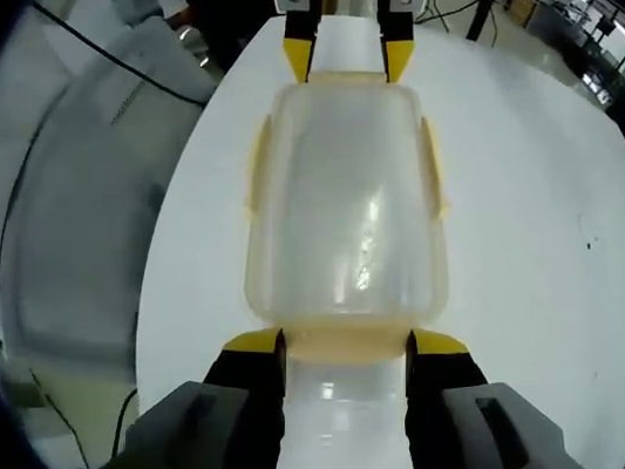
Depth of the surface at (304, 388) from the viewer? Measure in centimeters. Approximately 19.1 centimeters.
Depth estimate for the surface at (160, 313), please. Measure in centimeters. Approximately 21.9 centimeters.
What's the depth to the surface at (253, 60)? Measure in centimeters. Approximately 33.8 centimeters.
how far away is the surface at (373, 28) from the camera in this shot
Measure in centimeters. Approximately 36.1 centimeters.
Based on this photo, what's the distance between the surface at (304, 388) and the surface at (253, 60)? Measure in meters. Approximately 0.463 meters.
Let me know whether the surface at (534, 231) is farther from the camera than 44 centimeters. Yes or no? No.
